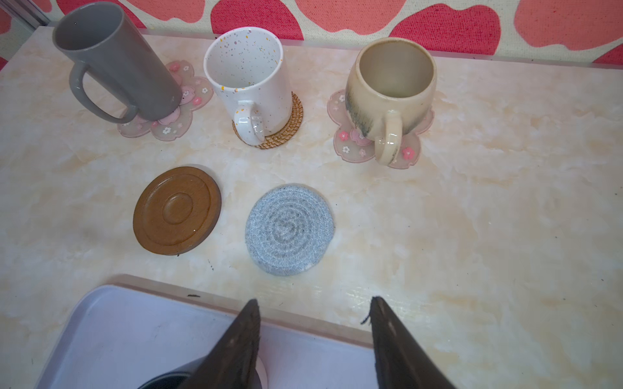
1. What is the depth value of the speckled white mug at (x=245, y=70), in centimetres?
29.7
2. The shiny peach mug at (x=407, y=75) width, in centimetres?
9.5
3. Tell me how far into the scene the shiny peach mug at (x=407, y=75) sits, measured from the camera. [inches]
10.6
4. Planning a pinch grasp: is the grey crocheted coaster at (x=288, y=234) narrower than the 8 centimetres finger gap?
No.
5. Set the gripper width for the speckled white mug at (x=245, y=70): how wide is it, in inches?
3.1
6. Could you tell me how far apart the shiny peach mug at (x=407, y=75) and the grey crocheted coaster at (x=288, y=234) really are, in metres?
0.233
